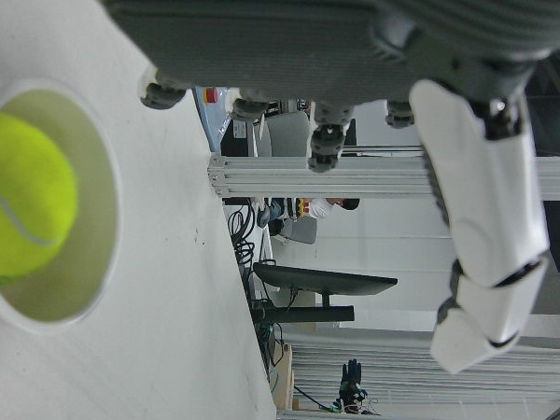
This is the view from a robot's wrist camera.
> If I'm looking through this camera, how far away is point [191, 225]? No need to be exact. Tell me briefly.
It's about 57cm away.
> i need the depth for the ball near [26, 194]
No need to be exact. Tell me briefly.
Around 21cm.
> Can you see whether point [45, 9] or point [175, 252] is farther from the camera? Tell me briefly.
Point [175, 252].
> Estimate the camera's range to point [131, 21]. No need to be exact. Tell me briefly.
Its depth is about 8cm.
> Out of point [108, 344] and point [239, 361], which is closer in? Tell me briefly.
That would be point [108, 344].
